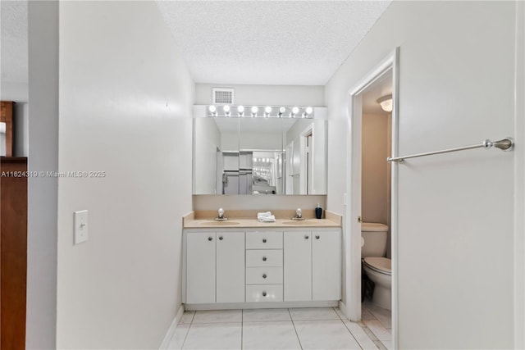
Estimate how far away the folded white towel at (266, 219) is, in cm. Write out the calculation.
Edges: (257, 219), (275, 218)
Actual size ≈ 18.3 cm
Size in the image = √((275 - 257)² + (219 - 218)²) = 18 px
Focal length ≈ 270 px
Depth = focal length × actual size / size in the image = 270 × 18.3 / 18 = 274.5 cm
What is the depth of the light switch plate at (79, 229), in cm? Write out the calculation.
Edges: (81, 210), (81, 243)
Actual size ≈ 11.4 cm
Size in the image = 243 - 210 = 33 px
Depth = focal length × actual size / size in the image = 270 × 11.4 / 33 = 93.3 cm
